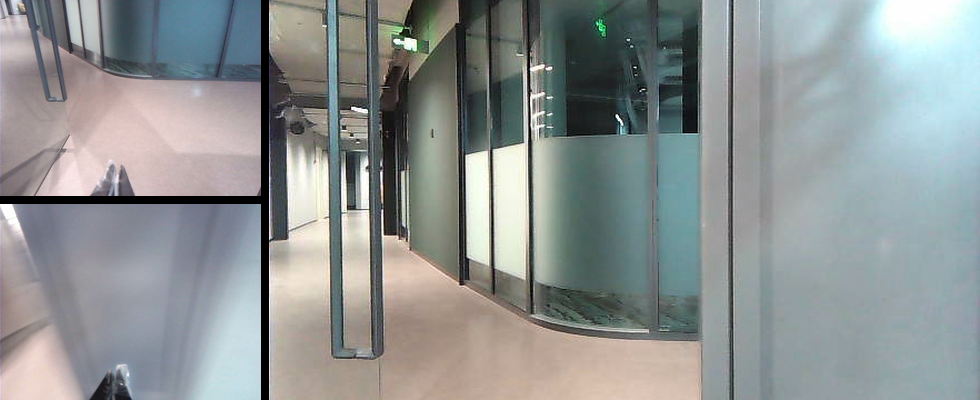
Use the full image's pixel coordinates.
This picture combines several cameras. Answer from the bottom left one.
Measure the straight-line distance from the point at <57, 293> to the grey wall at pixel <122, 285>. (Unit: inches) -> approx. 4.8 in
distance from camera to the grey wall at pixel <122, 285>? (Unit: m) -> approx. 0.284 m
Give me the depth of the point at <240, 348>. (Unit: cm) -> approx. 31.8 cm
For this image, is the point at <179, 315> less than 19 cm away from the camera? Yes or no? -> no
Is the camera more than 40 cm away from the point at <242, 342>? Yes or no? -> no
